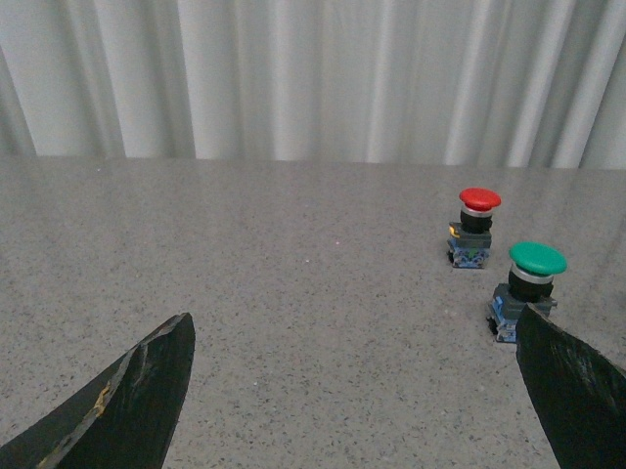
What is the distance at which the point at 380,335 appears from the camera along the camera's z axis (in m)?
0.31

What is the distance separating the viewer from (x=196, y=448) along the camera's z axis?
0.743 ft

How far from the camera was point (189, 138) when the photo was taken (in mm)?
706

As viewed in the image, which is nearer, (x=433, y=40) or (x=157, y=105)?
(x=433, y=40)

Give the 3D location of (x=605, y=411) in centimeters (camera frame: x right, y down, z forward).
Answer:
(5.4, 3.2, 7.2)

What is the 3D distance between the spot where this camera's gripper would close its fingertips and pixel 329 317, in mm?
234

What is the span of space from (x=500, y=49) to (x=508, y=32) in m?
0.03

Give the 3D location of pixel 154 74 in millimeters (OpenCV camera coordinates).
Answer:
(-269, -282, 659)

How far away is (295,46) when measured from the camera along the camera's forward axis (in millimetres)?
617

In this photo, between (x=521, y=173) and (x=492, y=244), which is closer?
(x=492, y=244)

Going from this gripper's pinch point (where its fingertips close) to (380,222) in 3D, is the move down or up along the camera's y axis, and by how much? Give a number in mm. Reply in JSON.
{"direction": "up", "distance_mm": 44}

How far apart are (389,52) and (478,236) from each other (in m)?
0.37

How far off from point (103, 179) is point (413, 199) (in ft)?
1.58

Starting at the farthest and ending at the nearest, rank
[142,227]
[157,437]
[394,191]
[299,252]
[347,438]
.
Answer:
[394,191] → [142,227] → [299,252] → [347,438] → [157,437]

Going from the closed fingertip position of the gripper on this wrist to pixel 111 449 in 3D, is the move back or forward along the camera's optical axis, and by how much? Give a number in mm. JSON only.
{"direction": "back", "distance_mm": 36}

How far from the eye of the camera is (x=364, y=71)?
63.3cm

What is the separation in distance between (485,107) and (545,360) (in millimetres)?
663

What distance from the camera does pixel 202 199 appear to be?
545 mm

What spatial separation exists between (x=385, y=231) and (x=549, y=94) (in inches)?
16.51

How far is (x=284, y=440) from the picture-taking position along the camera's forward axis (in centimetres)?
23.2

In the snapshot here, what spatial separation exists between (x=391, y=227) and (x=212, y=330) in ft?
0.84

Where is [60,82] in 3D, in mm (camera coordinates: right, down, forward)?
(-431, -270, 661)

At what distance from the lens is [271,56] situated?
62.1cm

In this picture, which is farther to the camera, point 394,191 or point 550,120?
point 550,120

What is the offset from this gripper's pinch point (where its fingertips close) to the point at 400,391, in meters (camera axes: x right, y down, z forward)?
(0.051, 0.081, 0.162)

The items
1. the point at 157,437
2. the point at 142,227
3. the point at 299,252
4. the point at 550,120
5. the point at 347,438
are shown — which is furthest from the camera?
the point at 550,120

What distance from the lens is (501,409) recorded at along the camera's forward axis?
0.25 m
